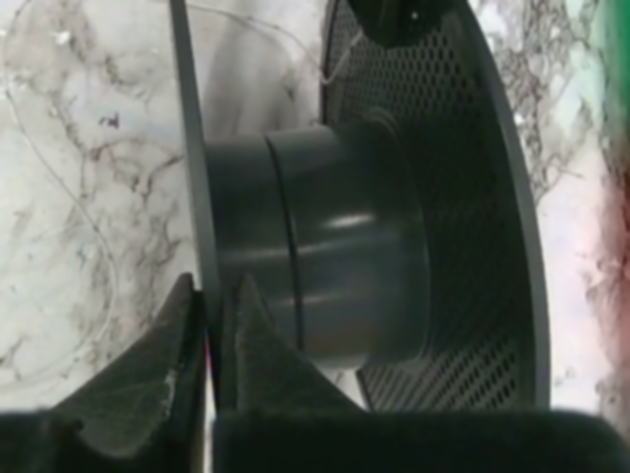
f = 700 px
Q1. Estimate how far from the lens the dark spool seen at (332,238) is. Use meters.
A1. about 0.191 m

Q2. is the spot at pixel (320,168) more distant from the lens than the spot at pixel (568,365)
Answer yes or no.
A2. no

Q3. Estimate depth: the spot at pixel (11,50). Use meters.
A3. about 0.312 m

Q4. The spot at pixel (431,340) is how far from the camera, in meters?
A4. about 0.202 m

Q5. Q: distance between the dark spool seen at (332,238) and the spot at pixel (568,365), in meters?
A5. about 0.216 m

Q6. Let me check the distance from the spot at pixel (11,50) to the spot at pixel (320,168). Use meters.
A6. about 0.196 m

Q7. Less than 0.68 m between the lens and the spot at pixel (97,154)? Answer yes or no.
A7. yes

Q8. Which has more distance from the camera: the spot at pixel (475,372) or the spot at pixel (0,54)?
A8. the spot at pixel (0,54)

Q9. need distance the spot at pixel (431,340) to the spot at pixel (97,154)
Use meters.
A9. about 0.191 m

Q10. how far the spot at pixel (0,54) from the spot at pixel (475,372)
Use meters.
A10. about 0.258 m

